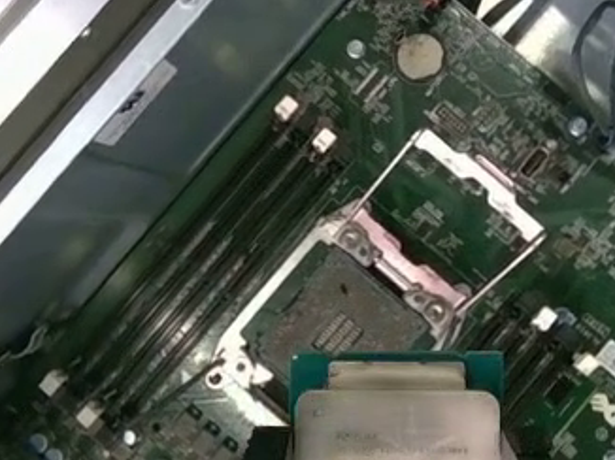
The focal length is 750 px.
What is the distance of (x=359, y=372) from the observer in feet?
0.531

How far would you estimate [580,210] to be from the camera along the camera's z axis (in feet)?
1.024

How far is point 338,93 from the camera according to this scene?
32.0cm

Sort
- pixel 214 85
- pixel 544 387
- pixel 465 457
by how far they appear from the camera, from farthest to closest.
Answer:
1. pixel 544 387
2. pixel 214 85
3. pixel 465 457

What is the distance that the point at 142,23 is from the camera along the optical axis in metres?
0.175

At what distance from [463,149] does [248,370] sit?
0.130 metres

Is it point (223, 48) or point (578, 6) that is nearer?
point (223, 48)

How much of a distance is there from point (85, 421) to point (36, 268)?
0.270ft

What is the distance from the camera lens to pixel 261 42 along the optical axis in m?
0.267

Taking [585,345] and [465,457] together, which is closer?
[465,457]

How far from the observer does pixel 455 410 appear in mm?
158

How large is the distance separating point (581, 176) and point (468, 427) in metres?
0.187

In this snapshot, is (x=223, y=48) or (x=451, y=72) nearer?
(x=223, y=48)

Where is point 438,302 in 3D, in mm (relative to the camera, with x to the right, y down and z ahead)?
(54, 29, 308)

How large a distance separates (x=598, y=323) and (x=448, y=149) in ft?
0.318

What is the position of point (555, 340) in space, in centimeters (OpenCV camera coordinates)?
(9.9, 4.4, 29.8)

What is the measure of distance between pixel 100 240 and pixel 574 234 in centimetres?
19.3

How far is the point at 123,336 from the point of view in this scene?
32.5 centimetres

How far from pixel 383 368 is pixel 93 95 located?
0.091 m

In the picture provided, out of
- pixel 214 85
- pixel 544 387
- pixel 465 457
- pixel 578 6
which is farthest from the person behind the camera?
pixel 578 6

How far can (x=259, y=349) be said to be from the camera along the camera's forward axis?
0.320 metres

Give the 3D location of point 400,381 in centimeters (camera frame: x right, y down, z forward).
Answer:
(2.0, 3.2, 16.3)

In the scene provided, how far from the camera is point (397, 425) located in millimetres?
158
